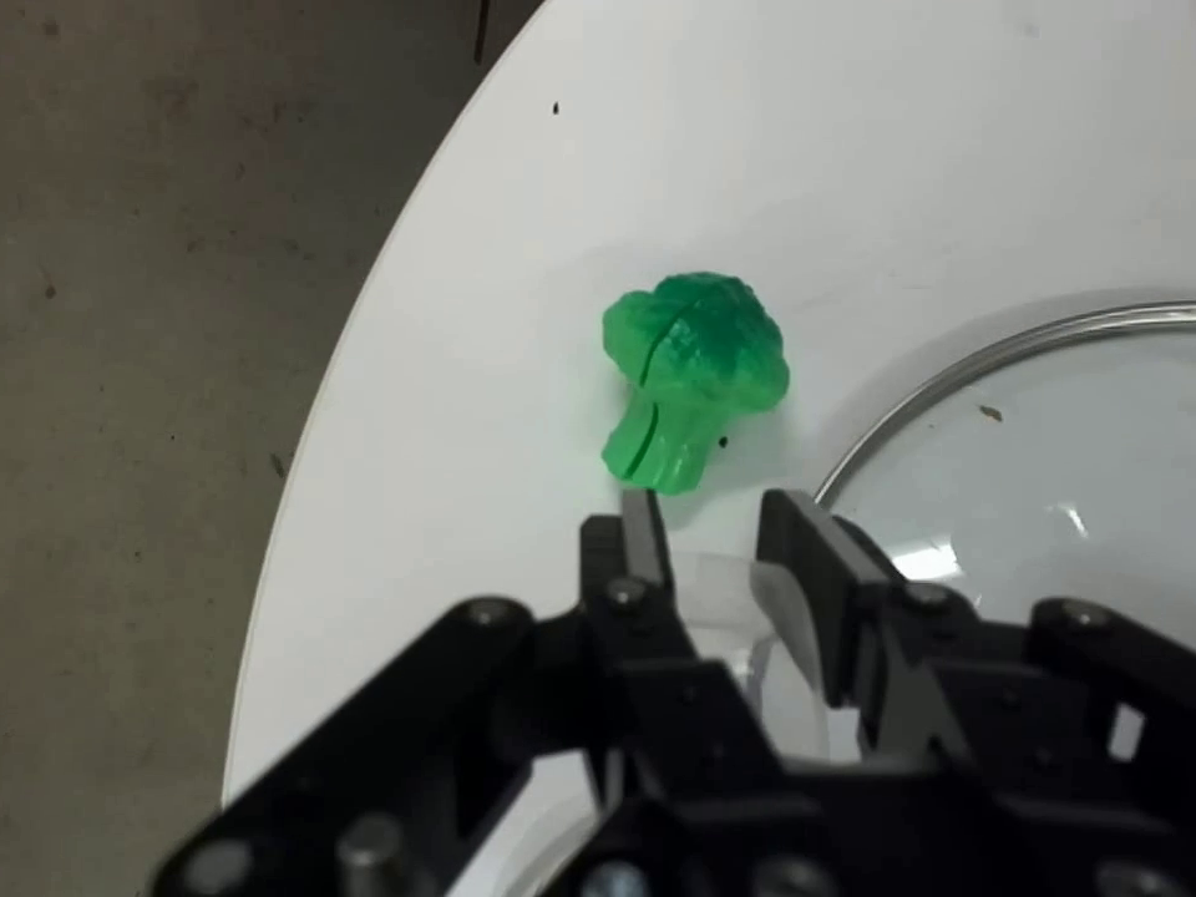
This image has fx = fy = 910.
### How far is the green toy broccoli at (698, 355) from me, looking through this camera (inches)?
about 9.2in

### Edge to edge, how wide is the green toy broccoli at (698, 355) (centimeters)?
about 4.2cm

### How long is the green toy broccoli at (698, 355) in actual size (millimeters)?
about 59mm

